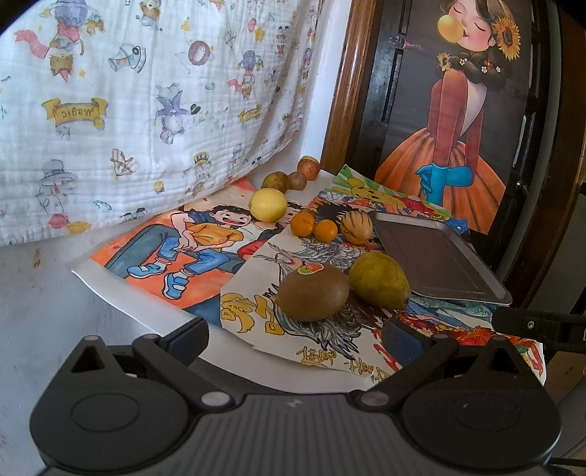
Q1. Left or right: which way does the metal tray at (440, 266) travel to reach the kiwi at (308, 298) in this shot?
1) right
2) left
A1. 2) left

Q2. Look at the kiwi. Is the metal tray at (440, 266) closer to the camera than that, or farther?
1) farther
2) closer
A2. 1) farther

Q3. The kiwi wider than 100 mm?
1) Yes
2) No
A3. 2) No

